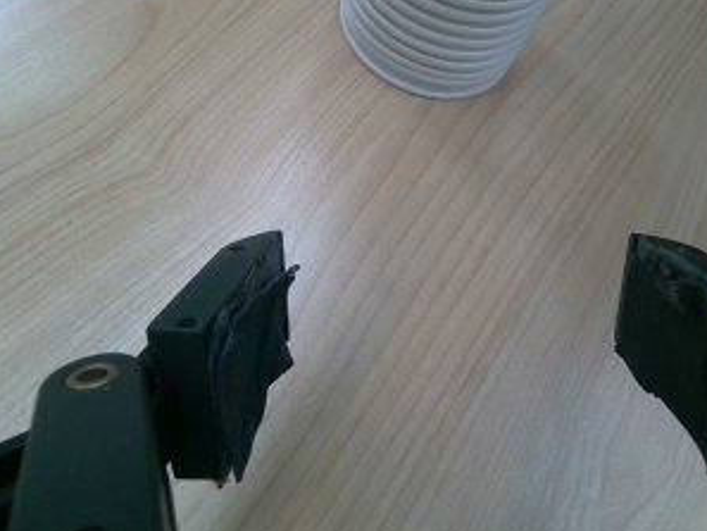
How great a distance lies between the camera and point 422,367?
156 mm

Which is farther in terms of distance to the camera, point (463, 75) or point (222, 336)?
point (463, 75)

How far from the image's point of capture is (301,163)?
175 millimetres

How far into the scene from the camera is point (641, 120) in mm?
205

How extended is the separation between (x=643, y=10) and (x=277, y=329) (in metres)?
0.245

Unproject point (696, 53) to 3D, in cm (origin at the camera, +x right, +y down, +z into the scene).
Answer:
(16.0, -9.9, 22.5)

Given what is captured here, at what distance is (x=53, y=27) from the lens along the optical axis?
7.11 inches

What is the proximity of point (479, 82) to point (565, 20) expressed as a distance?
6.9 centimetres

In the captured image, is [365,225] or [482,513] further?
[365,225]

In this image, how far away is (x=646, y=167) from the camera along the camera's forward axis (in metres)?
0.197

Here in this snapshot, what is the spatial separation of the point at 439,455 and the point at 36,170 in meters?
0.145

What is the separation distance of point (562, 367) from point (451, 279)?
4.6cm

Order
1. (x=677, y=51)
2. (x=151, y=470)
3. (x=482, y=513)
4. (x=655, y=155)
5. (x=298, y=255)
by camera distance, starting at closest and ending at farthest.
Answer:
1. (x=151, y=470)
2. (x=482, y=513)
3. (x=298, y=255)
4. (x=655, y=155)
5. (x=677, y=51)

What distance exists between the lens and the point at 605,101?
8.11 inches

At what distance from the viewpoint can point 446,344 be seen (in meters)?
0.159

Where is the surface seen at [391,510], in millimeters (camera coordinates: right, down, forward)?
(11, 67, 140)

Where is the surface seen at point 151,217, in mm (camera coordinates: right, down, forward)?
(-60, -14, 161)

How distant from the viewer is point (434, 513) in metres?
0.141

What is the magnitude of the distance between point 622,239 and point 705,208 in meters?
0.045

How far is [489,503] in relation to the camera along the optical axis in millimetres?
144

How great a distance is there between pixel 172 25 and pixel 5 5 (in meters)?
0.051

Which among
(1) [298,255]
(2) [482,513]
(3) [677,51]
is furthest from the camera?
(3) [677,51]

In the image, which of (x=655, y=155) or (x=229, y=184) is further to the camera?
(x=655, y=155)
